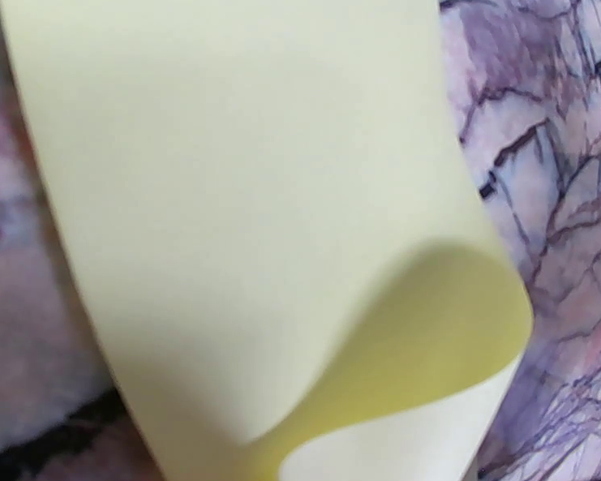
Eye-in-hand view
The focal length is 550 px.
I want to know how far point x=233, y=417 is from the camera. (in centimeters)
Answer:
8.5
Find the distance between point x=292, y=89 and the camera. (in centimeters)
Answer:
8.8
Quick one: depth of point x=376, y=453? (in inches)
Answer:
3.8
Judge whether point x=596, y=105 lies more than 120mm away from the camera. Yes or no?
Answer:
yes
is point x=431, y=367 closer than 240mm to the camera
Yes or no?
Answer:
yes
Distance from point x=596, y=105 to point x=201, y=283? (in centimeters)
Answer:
22.5
